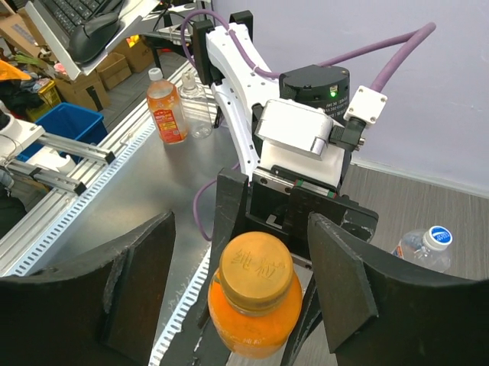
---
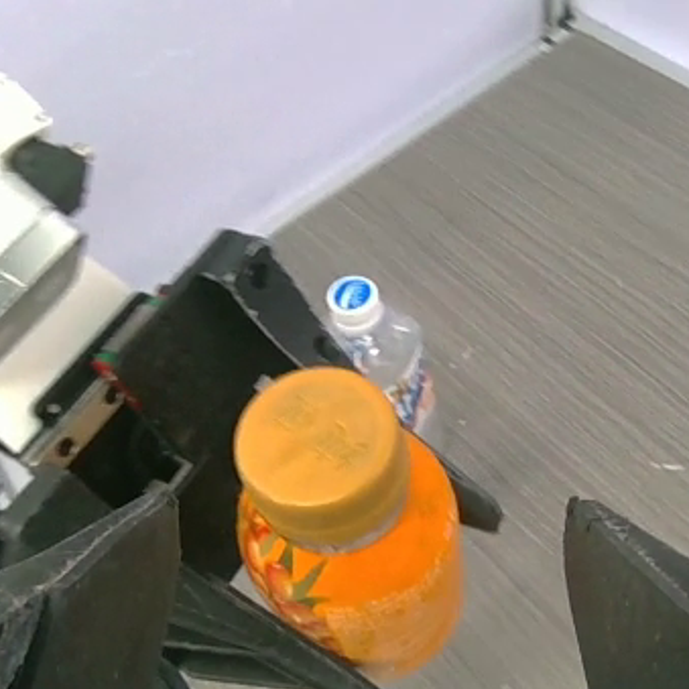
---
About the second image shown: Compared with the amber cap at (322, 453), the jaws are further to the right in the image.
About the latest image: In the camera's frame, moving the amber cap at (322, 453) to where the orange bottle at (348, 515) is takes 6 mm right, 14 mm down and 0 mm forward.
